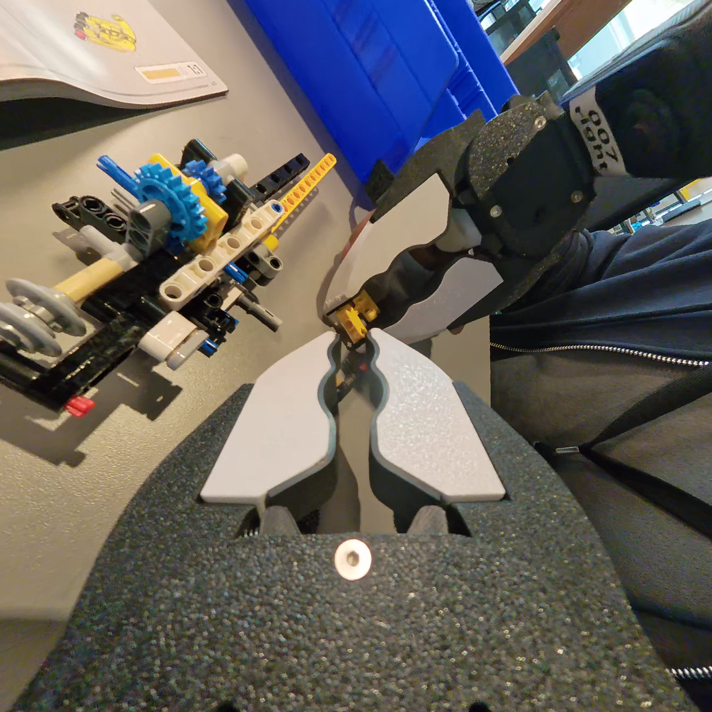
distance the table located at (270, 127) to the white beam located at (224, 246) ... 6.2in
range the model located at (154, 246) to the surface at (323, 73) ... 9.4in
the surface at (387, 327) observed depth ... 6.8in
